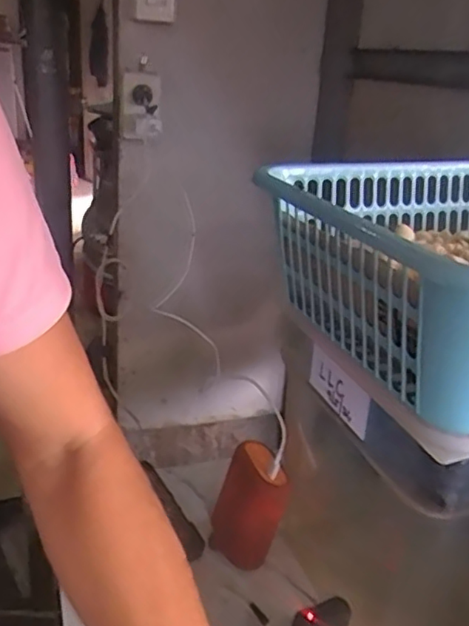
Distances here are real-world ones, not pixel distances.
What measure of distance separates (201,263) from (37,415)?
114.9 cm

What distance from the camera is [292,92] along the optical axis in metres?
1.325

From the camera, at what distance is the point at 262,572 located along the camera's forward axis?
683 mm

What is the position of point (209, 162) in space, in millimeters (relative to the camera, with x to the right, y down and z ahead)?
(-60, -368, 1422)

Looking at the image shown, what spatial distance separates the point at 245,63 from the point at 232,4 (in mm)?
150

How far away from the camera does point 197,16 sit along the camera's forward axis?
144.5 cm

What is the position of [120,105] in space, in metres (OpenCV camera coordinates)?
(-0.220, -0.401, 1.120)

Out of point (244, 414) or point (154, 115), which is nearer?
point (154, 115)

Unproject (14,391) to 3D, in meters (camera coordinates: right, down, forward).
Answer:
(-0.106, 0.038, 0.288)

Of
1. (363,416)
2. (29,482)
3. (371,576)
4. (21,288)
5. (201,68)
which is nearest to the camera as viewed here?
(21,288)

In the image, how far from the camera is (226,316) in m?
1.403

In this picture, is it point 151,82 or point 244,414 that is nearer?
point 151,82

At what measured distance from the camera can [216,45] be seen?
4.708ft

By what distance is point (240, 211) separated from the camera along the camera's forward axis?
1.404 m

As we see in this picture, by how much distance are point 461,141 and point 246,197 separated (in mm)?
537

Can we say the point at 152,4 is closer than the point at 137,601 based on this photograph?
No

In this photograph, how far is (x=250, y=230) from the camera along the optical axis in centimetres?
137.9

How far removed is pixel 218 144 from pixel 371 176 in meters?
0.870

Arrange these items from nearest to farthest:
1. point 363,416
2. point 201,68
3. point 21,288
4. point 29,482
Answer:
point 21,288
point 29,482
point 363,416
point 201,68

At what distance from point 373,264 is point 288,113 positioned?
1030mm

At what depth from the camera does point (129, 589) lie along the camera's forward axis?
290 mm

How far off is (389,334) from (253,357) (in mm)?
968

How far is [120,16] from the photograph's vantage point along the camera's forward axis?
3.559ft
